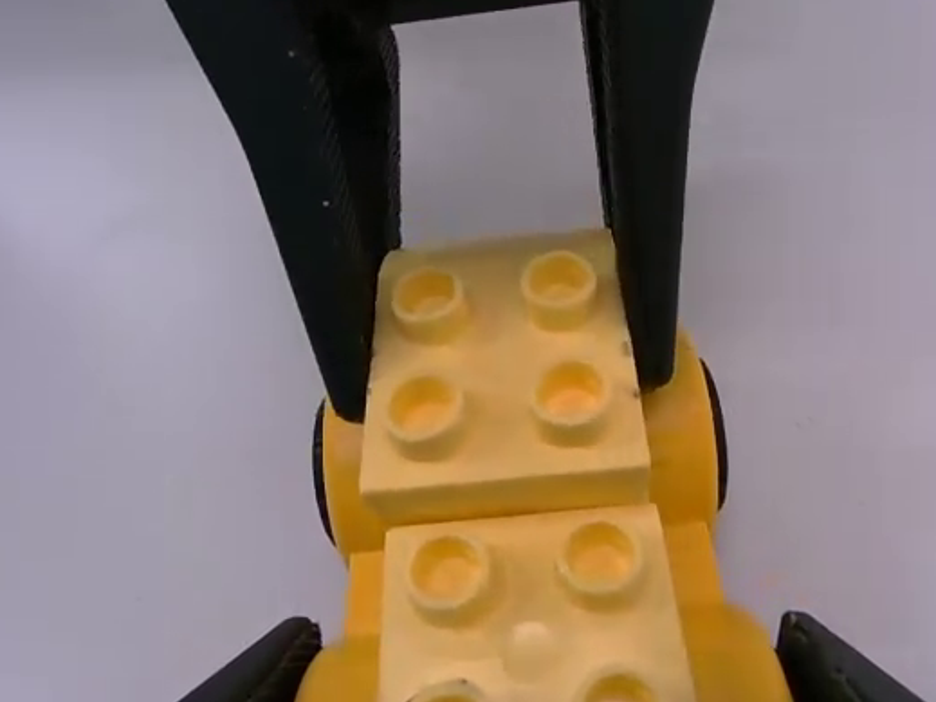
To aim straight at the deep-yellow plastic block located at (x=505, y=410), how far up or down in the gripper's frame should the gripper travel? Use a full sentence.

In the wrist camera image, the vertical offset of the deep-yellow plastic block located at (x=505, y=410) from the gripper's pointing line is 1.4 inches up.

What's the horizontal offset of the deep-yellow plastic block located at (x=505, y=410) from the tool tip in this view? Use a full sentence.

The TCP must translate sideways to align with the deep-yellow plastic block located at (x=505, y=410), by 0.2 inches to the left.

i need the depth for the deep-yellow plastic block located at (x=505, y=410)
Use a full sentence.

In this image, the depth of the deep-yellow plastic block located at (x=505, y=410) is roughly 3.2 inches.

